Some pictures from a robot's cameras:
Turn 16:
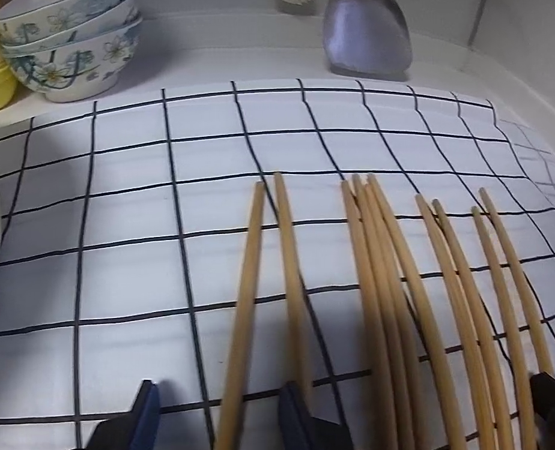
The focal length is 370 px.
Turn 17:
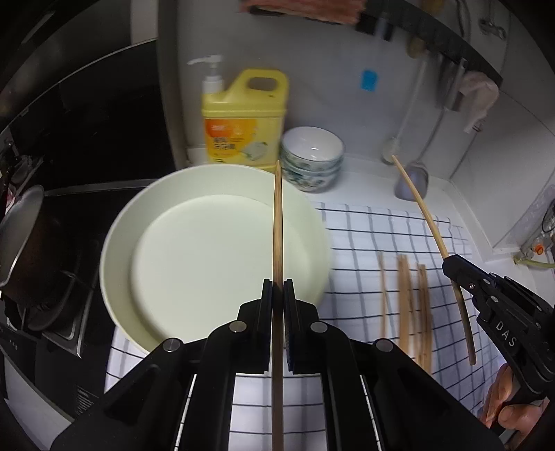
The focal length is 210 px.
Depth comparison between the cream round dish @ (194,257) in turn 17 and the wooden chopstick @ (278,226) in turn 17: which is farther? The cream round dish is the farther one.
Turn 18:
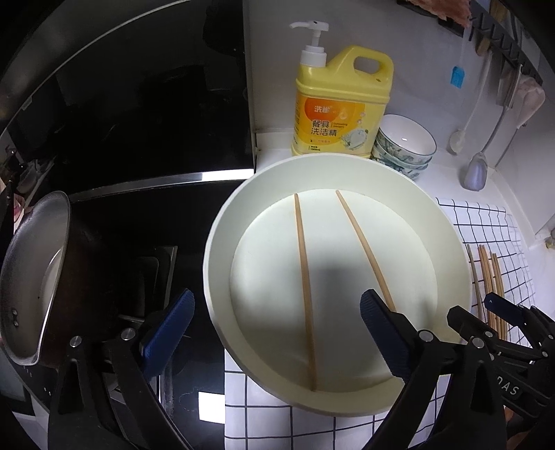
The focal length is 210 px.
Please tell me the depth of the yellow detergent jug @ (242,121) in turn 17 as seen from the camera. Close to 12.0 inches.
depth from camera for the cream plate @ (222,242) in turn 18 Approximately 8.2 inches.
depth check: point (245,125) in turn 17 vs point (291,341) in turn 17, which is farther Point (245,125) in turn 17, it's more distant.
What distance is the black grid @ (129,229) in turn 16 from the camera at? 6.4 inches, roughly.
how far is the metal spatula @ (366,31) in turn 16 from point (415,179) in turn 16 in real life The distance is about 6.4 inches.
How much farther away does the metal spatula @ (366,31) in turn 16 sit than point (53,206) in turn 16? 4.9 inches, approximately.
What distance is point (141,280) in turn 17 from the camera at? I'd say 9.6 inches.
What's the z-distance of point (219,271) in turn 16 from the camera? Point (219,271) in turn 16 sits about 6.1 inches away.
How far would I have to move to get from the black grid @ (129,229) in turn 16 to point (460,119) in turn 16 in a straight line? About 10.7 inches apart.
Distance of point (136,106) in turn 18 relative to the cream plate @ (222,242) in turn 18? Looks like 9.6 inches.
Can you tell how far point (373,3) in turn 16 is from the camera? Close to 11.3 inches.
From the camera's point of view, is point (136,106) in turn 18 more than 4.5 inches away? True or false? true
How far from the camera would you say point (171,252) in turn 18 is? That's 10.5 inches.
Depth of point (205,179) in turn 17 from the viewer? Maybe 12.9 inches.
